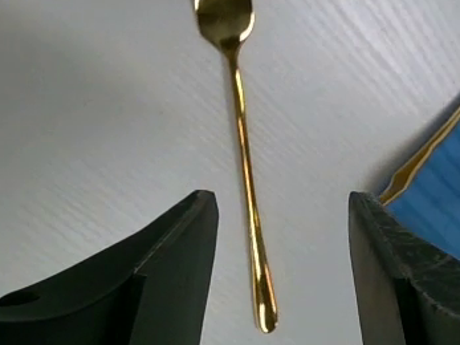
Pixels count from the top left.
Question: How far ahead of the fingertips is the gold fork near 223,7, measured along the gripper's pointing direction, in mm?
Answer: 96 millimeters.

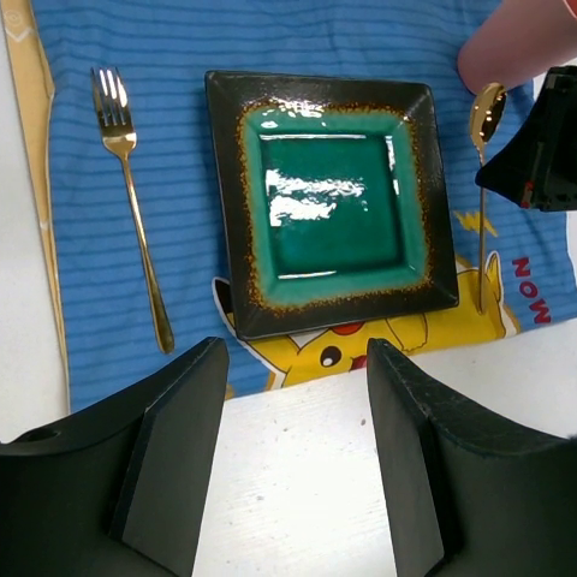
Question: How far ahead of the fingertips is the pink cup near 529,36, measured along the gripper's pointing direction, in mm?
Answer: 327 millimeters.

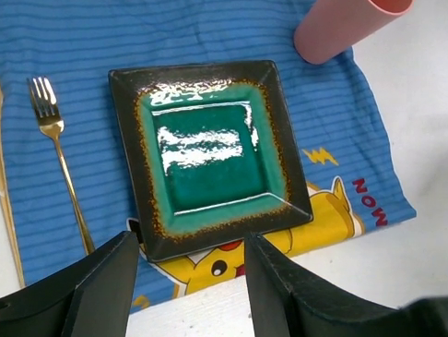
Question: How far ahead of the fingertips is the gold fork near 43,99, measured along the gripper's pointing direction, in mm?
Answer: 231 millimeters.

